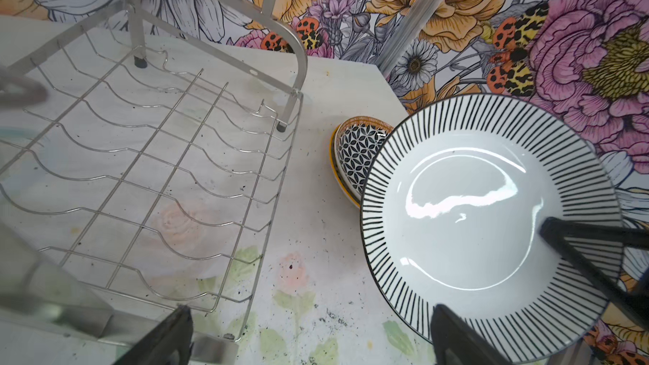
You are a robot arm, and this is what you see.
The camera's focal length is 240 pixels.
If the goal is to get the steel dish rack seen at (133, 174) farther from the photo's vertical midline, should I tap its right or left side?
Right.
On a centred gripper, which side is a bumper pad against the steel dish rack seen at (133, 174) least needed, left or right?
Right.
